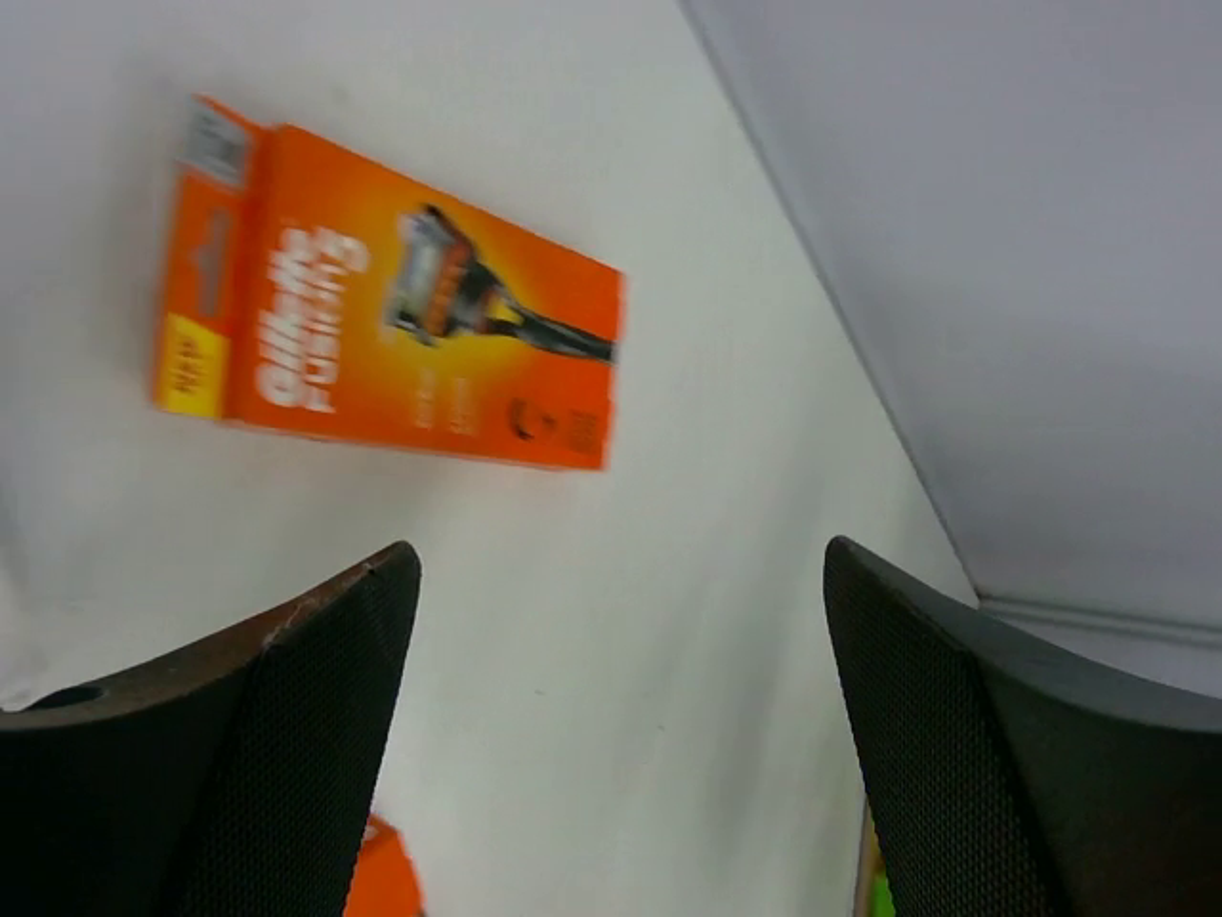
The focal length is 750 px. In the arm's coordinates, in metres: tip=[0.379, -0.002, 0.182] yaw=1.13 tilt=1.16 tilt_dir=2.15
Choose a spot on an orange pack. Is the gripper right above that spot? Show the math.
Orange pack: at (354, 304)
Going straight down, the gripper lands at: (238, 520)
Error right in the image: about 0.030 m
Error up in the image: about 0.077 m
Image right, in the arm's axes = (cos(yaw), sin(yaw)) = (cos(1.13), sin(1.13)) = (0.427, 0.904)
Image up, in the arm's axes = (-sin(yaw), cos(yaw)) = (-0.904, 0.427)
Move = error right * image right + error up * image up = 0.030 * (0.427, 0.904) + 0.077 * (-0.904, 0.427) = (-0.057, 0.060) m
Target = tip + move = (0.379, -0.002) + (-0.057, 0.060) = (0.322, 0.058) m
Distance to move = sqrt((-0.057)^2 + 0.060^2) = 0.083 m
Lined up (within 0.02 m)? 0.083 >= 0.02, so no
